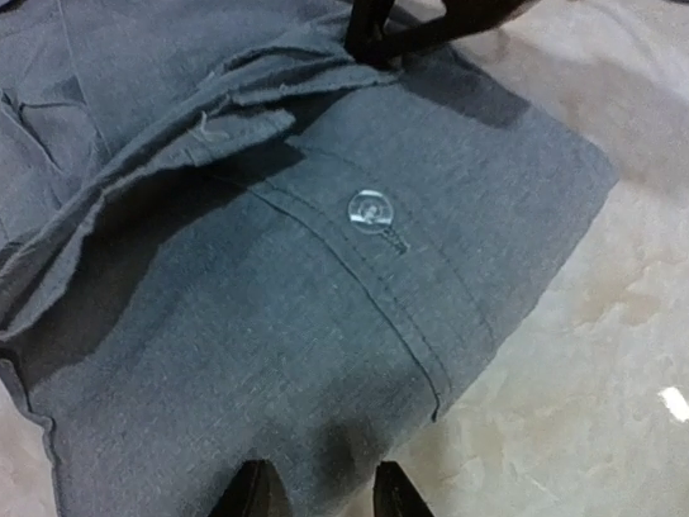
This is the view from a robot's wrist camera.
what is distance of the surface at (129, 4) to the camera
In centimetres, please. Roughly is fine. 19 centimetres, roughly.
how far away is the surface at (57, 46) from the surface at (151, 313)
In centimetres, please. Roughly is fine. Close to 16 centimetres.
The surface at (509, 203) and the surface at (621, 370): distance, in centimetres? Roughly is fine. The distance is about 10 centimetres.
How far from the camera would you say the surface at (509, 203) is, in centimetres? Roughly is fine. About 14 centimetres from the camera.
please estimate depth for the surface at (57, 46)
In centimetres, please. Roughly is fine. The camera is 17 centimetres from the surface at (57, 46).
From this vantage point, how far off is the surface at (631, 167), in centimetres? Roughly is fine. About 19 centimetres.
